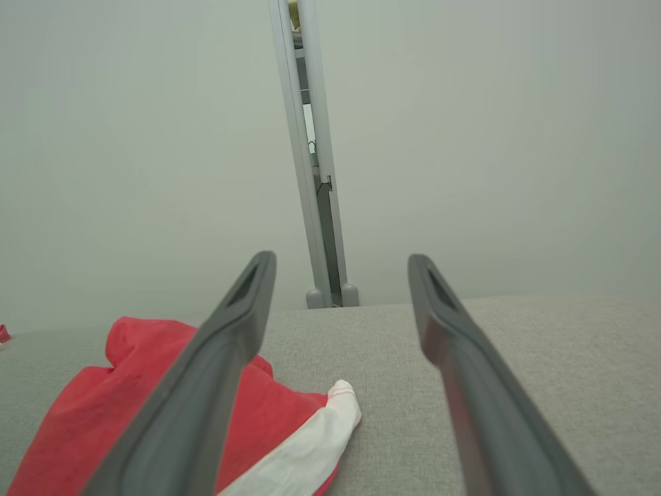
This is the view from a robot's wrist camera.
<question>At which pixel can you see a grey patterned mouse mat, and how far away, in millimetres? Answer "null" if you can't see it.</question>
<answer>null</answer>
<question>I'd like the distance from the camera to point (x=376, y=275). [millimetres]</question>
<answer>799 mm</answer>
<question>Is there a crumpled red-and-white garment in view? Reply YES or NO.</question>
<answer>YES</answer>
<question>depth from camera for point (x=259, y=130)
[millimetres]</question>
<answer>698 mm</answer>
